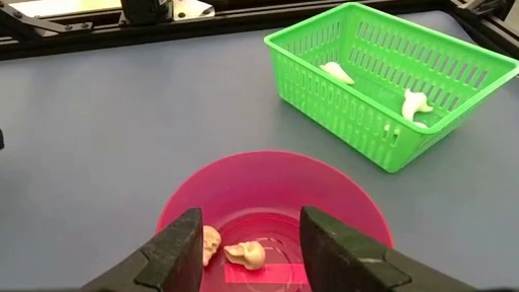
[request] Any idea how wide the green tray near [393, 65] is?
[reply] 145 millimeters.
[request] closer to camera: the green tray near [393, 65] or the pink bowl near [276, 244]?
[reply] The pink bowl.
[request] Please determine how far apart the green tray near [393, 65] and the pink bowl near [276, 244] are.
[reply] 206 millimeters.
